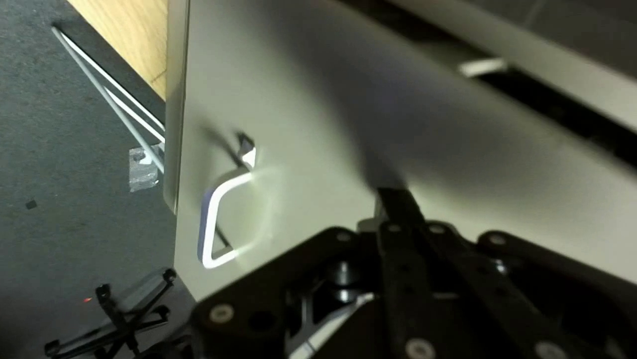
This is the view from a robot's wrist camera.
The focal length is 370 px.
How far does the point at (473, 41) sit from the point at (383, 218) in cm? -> Straight line: 9.7cm.
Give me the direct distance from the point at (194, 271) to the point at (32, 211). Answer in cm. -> The distance is about 152.3cm.
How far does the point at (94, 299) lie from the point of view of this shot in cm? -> Depth: 211.0cm.
